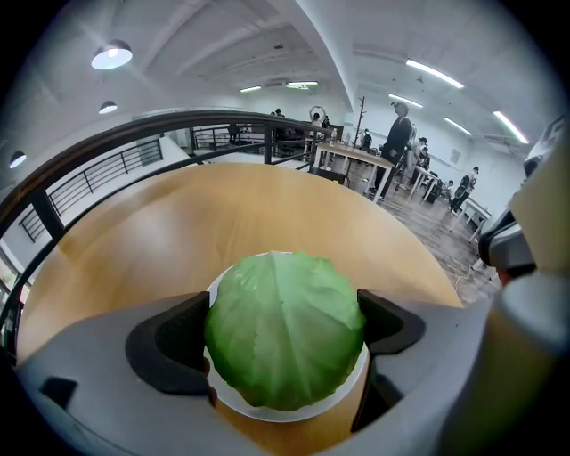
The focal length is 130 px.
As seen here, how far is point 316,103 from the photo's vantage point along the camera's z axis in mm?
4382

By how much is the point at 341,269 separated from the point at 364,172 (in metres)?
4.845

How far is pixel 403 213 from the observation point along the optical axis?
2167mm

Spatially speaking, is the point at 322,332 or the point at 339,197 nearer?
the point at 322,332

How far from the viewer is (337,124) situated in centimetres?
473.8

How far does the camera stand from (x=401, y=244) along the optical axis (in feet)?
0.645

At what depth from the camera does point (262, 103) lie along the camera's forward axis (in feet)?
16.054

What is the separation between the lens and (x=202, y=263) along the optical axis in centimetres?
14.2

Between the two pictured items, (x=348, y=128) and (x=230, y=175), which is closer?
(x=230, y=175)

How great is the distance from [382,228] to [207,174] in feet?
1.664

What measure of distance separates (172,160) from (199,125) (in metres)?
4.600

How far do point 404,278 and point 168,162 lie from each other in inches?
221.59

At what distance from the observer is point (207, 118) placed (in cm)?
52.8

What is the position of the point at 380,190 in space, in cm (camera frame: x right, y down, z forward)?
(128.9, -50.6, 156.7)

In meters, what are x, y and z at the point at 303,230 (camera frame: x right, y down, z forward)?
(0.027, 0.004, 0.204)

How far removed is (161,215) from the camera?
0.208 meters

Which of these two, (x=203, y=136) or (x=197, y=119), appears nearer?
(x=197, y=119)
